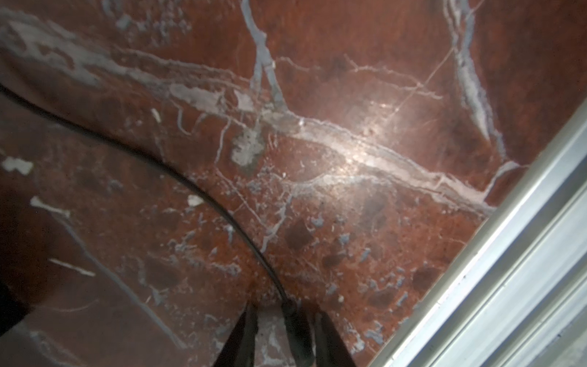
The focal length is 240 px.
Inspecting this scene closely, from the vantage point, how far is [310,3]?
0.072m

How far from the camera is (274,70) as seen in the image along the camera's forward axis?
0.246 ft

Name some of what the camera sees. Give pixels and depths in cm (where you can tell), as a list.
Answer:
- thin black cable [179,175]
- plug [298,341]: 9.4 cm

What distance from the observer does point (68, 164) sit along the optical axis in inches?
2.97

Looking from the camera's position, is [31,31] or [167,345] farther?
[167,345]

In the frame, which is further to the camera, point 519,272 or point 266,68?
point 519,272

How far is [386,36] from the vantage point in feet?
0.249

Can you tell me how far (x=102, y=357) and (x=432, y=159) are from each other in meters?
0.144

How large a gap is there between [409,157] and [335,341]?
0.200 feet

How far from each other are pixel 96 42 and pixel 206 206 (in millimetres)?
54

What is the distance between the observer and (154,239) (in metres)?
0.084

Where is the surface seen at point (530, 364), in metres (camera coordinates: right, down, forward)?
(0.104, 0.075, 0.111)

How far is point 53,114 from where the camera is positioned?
7.1cm

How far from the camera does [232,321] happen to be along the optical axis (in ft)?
0.311

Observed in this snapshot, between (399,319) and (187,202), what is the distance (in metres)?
0.094

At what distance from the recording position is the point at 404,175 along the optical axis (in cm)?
8.7

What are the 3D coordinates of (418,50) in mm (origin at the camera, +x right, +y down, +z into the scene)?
(38, -38, 78)
